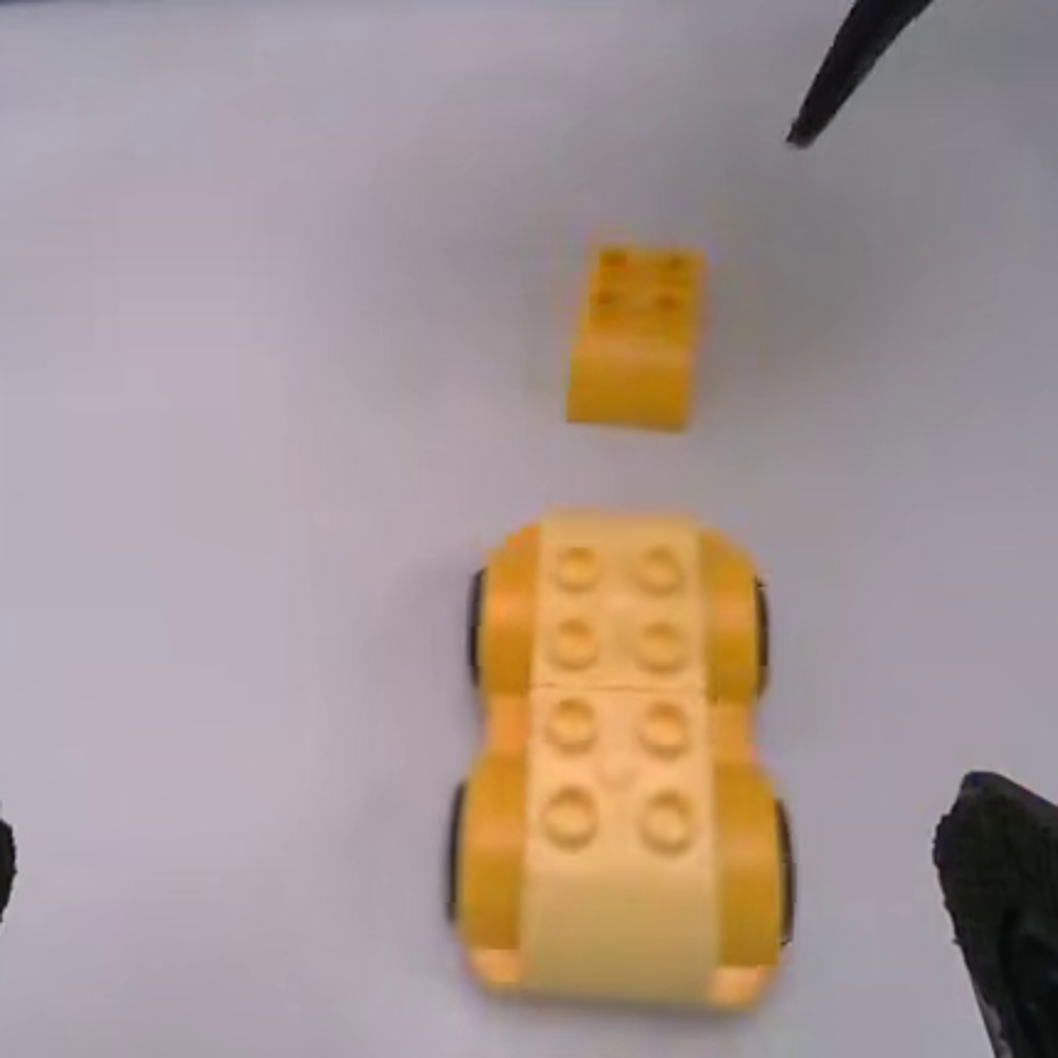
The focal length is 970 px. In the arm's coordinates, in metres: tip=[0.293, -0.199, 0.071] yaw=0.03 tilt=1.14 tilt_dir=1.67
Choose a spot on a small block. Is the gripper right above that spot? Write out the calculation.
Small block: at (635, 346)
Going straight down, the gripper lands at: (549, 997)
Error right in the image ≈ 0.031 m
Error up in the image ≈ 0.147 m
Image right, in the arm's axes = (cos(yaw), sin(yaw)) = (cos(0.03), sin(0.03)) = (1.000, 0.030)
Image up, in the arm's axes = (-sin(yaw), cos(yaw)) = (-0.030, 1.000)
Move = error right · image right + error up · image up = 0.031 · (1.000, 0.030) + 0.147 · (-0.030, 1.000) = (0.027, 0.148) m
Target = tip + move = (0.293, -0.199) + (0.027, 0.148) = (0.320, -0.051) m
Length of the move = √(0.027² + 0.148²) = 0.150 m
Lined up (within 0.02 m)? 0.150 ≥ 0.02, so no
